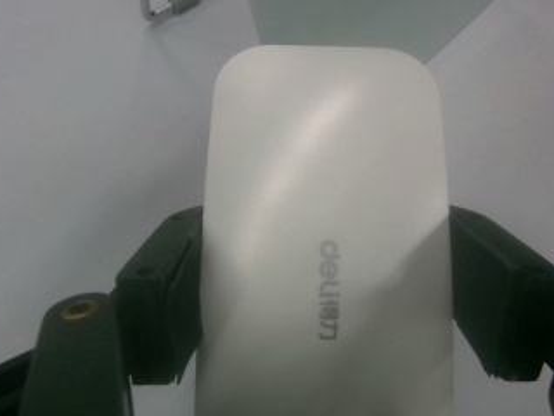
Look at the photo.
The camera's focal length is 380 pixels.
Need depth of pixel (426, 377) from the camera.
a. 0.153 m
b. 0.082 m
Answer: b
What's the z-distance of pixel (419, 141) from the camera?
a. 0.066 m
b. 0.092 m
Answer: b
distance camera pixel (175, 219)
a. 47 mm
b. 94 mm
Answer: b
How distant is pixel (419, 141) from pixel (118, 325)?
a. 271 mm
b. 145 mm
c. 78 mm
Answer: c
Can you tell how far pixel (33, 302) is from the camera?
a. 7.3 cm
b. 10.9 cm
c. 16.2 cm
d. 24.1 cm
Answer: c
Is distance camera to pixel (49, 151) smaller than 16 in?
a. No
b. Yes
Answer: b
